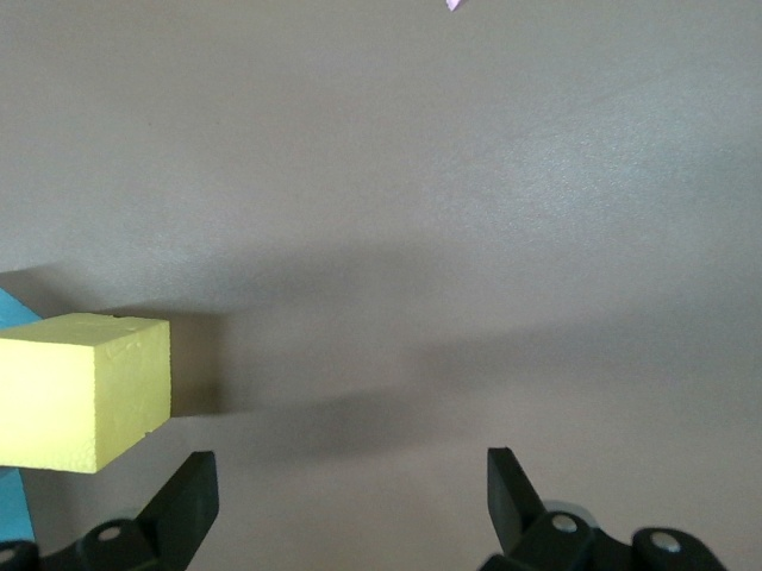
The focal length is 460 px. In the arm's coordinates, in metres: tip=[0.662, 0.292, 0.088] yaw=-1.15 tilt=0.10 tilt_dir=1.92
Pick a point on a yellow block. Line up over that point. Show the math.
Yellow block: at (83, 375)
Where the gripper would land: (379, 377)
Error right in the picture ≈ -0.126 m
Error up in the picture ≈ 0.018 m
Picture right, in the arm's axes = (cos(yaw), sin(yaw)) = (cos(-1.15), sin(-1.15)) = (0.408, -0.913)
Picture up, in the arm's axes = (-sin(yaw), cos(yaw)) = (0.913, 0.408)
Move = error right * picture right + error up * picture up = -0.126 * (0.408, -0.913) + 0.018 * (0.913, 0.408) = (-0.035, 0.122) m
New position = tip + move = (0.662, 0.292) + (-0.035, 0.122) = (0.627, 0.414) m
Length of the move = sqrt((-0.035)^2 + 0.122^2) = 0.127 m
Lined up before moving (within 0.02 m)? 0.127 >= 0.02, so no
